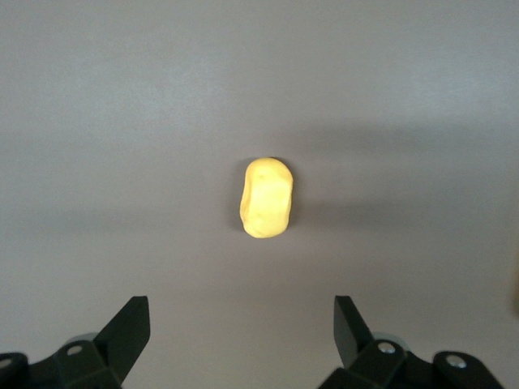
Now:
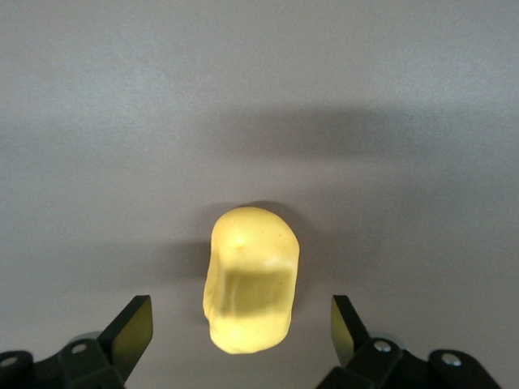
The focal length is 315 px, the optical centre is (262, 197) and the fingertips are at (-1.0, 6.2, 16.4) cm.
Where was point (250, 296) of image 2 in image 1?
[267, 202]
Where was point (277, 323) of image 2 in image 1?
[281, 216]
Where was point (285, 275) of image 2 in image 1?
[285, 190]
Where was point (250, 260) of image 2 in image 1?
[268, 183]
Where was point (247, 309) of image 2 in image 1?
[265, 209]
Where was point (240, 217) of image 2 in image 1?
[262, 161]
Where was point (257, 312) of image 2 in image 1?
[270, 211]
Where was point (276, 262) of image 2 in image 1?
[281, 183]
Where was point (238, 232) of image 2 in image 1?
[260, 169]
